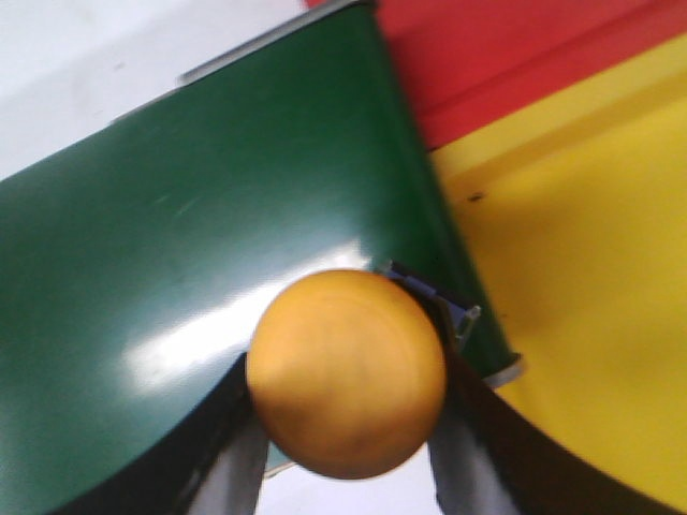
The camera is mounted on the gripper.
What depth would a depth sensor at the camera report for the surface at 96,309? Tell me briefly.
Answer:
Estimated at 212 millimetres.
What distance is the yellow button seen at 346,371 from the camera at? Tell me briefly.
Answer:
About 96 millimetres.
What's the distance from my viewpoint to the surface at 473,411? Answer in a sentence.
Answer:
It's about 84 millimetres away.
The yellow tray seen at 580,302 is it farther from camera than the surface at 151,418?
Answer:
yes
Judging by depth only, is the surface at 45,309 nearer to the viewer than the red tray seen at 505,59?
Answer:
yes
